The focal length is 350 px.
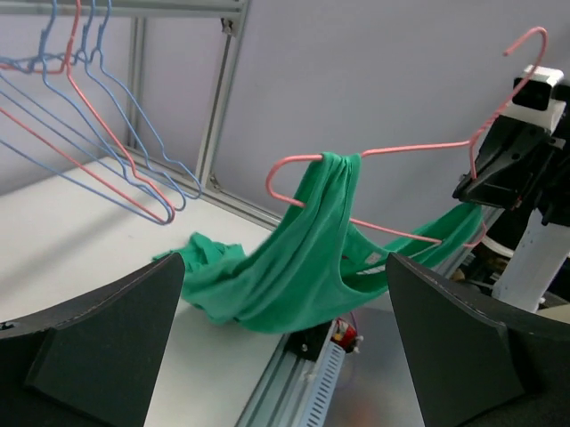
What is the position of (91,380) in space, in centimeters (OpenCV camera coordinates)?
(-4.6, 3.8, 8.2)

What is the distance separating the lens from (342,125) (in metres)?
0.856

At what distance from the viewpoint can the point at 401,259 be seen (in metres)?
0.137

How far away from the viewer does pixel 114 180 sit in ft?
3.127

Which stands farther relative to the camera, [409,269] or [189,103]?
[189,103]

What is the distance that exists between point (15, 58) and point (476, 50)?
92.0 centimetres

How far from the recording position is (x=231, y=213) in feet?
3.252

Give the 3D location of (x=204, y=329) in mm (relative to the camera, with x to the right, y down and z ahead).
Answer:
(-160, 214, 675)

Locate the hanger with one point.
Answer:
(401,149)

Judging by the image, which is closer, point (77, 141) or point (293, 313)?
point (293, 313)

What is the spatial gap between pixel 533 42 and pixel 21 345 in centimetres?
86.5

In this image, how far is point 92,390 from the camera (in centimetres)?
8.2

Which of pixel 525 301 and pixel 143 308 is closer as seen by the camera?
pixel 143 308

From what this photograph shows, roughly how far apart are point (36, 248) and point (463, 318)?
82.7cm

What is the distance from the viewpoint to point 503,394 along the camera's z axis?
70mm

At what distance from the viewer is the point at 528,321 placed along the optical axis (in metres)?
0.076

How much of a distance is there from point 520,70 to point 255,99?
1.917 ft

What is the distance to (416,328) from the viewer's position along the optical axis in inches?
4.57
